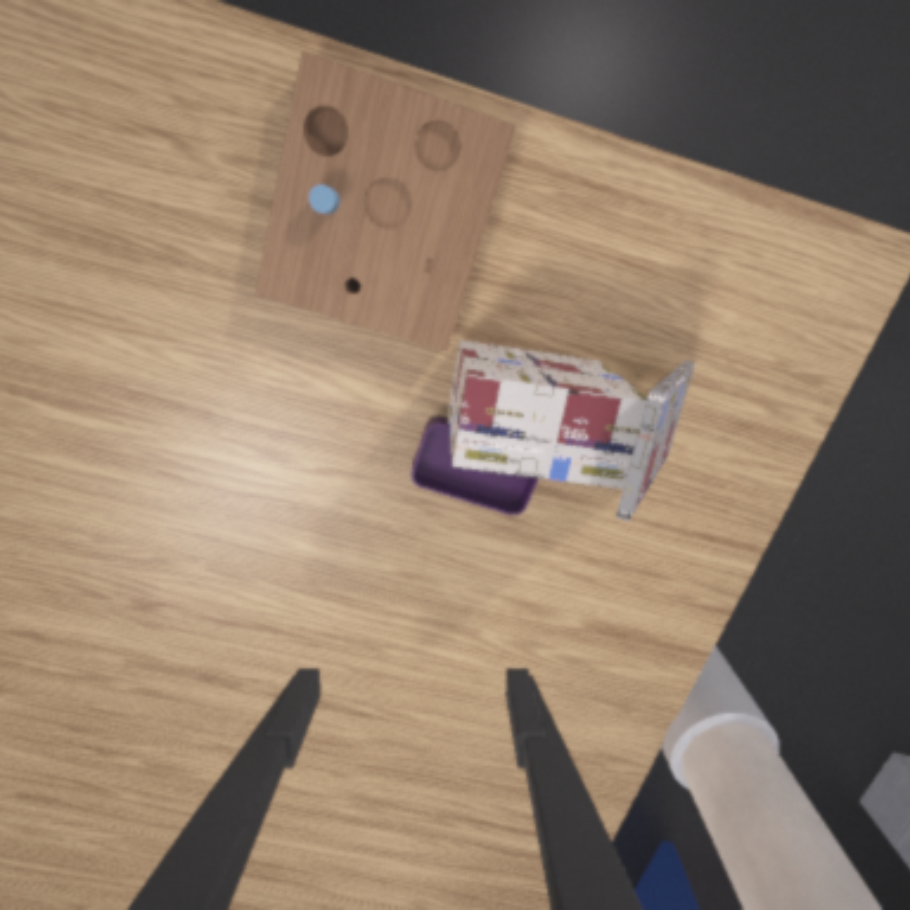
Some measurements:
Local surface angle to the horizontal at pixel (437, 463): 0 deg
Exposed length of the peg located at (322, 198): 18 mm
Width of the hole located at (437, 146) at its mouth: 25 mm
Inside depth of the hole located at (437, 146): 6 mm
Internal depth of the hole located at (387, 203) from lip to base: 4 mm
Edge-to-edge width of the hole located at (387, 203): 27 mm
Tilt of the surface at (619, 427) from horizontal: 0 deg
